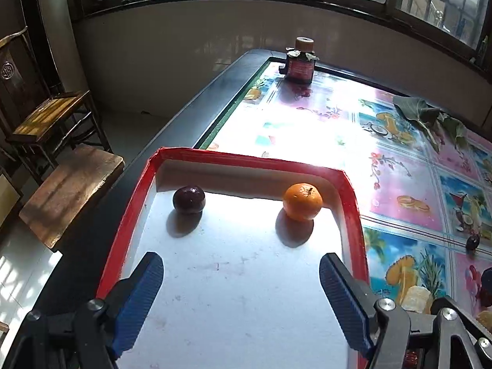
Input: In a top-to-bottom list of what's in the photo, would the small dark bottle at x=299, y=67 be placed ahead of the orange at x=301, y=200?
Output: yes
Input: Would the claim 'the dark red fruit at x=188, y=200 sits to the left of the small dark bottle at x=299, y=67 from the camera's view' be accurate?
Output: yes
Input: Measuring distance in pixels from the image's bottom edge, which of the small dark bottle at x=299, y=67 or the dark red fruit at x=188, y=200 is farther?
Output: the small dark bottle
Input: Would it be wrong to deny that the dark red fruit at x=188, y=200 is to the right of the small dark bottle at x=299, y=67, from the camera's perspective?
Output: no
